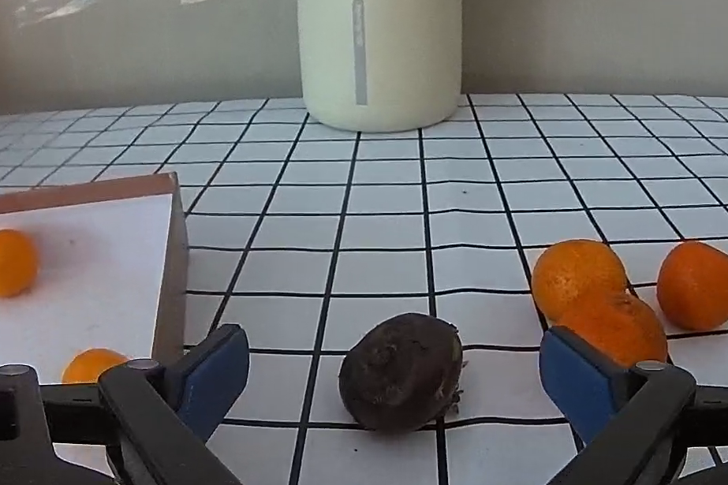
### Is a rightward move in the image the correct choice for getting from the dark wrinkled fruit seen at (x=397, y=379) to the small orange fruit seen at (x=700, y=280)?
yes

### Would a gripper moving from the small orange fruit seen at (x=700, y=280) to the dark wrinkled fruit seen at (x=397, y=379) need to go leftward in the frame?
yes

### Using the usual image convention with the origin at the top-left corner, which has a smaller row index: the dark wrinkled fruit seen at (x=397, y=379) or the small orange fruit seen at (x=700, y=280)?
the small orange fruit

